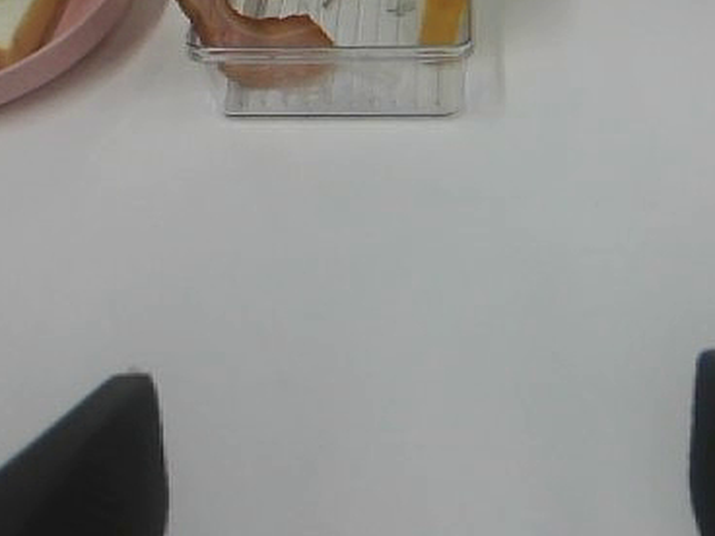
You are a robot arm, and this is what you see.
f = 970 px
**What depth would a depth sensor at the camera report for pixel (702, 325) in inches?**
15.3

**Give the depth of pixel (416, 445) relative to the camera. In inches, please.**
14.7

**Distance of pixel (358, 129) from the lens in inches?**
18.3

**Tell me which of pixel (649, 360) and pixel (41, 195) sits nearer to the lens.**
pixel (649, 360)

